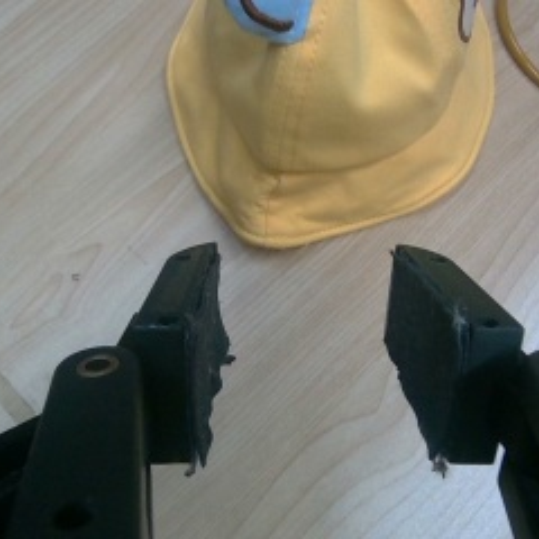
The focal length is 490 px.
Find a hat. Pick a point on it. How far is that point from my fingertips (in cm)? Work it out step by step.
Where the fingertips would meet: pixel (302, 302), depth ≈ 11.4 cm
Hat: pixel (335, 124), depth ≈ 19.9 cm
Ahead = object depth - fingertip depth = 19.9 - 11.4 = 8.5 cm
Right of the fingertips ≈ 2.1 cm
Down from the fingertips ≈ -6.7 cm
Straight-line distance = √(ahead² + right² + down²) = √(8.5² + 2.1² + (-6.7)²) = 11.0 cm
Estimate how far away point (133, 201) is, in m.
0.270
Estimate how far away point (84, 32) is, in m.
0.309
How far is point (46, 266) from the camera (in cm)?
26.1
